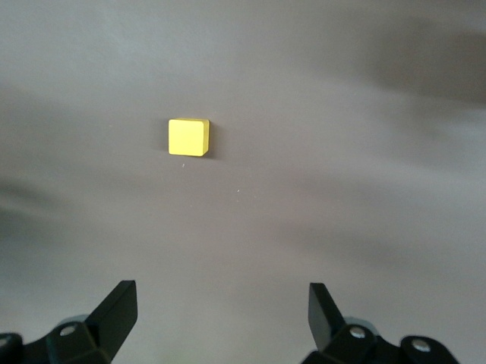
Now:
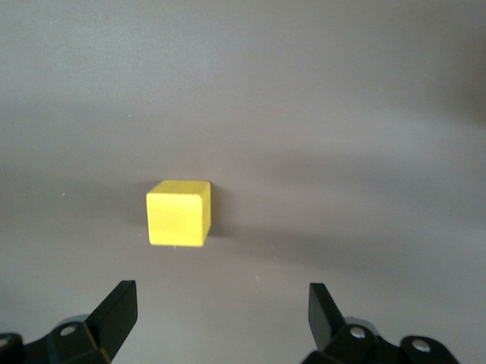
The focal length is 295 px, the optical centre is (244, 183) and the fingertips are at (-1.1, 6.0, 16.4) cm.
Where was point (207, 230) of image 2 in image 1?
[206, 149]
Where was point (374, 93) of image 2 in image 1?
[318, 65]
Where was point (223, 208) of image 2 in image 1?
[217, 139]
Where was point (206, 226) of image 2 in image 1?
[206, 145]
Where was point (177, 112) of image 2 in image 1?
[189, 72]
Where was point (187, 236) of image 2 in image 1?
[193, 150]
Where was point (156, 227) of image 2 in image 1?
[174, 142]
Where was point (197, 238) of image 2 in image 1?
[200, 151]
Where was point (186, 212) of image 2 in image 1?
[193, 133]
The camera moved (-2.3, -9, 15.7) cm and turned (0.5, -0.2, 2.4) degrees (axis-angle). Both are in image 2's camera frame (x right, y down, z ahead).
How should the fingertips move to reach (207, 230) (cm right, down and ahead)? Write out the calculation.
Match in image 1: (206, 149)
Lens distortion: small
Corrected for the turn = (206, 149) rotated by (-0.5, 0.2, -2.4) degrees = (206, 153)
Shift in y = 153 - 230 = -77 px
Pixels from centre = 153 - 183 = -30 px
Depth = (focal length * move down - pixels from centre * move ahead) / shift = (295 * (-9) - (-30) * 15.7) / (-77) = (-2655 - (-471)) / (-77) = -2184 / (-77) = 28.4 cm
Right of the camera = (x - centre x) * depth / focal length = (207 - 244) * 28.4 / 295 = -3.6 cm
Down from the camera = (y - centre y) * depth / focal length = (230 - 183) * 28.4 / 295 = 4.5 cm
Offset = (right, down, depth) - fingertips = (-3.6, 4.5, 28.4) - (-1.1, 6.0, 16.4) = (-2.5, -1.5, 12.0) cm
Between the fingers? no
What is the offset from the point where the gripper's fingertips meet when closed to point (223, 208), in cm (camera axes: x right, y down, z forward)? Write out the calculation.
Match in image 1: (217, 139)
Lens distortion: small
Corrected for the turn = (217, 139) rotated by (-0.5, 0.2, -2.4) degrees = (216, 143)
Shift in y = 143 - 208 = -65 px
Pixels from centre = 143 - 183 = -40 px
Depth = (focal length * move down - pixels from centre * move ahead) / shift = (295 * (-9) - (-40) * 15.7) / (-65) = (-2655 - (-628)) / (-65) = -2027 / (-65) = 31.2 cm
Right of the camera = (x - centre x) * depth / focal length = (223 - 244) * 31.2 / 295 = -2.2 cm
Down from the camera = (y - centre y) * depth / focal length = (208 - 183) * 31.2 / 295 = 2.6 cm
Offset = (right, down, depth) - fingertips = (-2.2, 2.6, 31.2) - (-1.1, 6.0, 16.4) = (-1.1, -3.4, 14.8) cm
Between the fingers? no
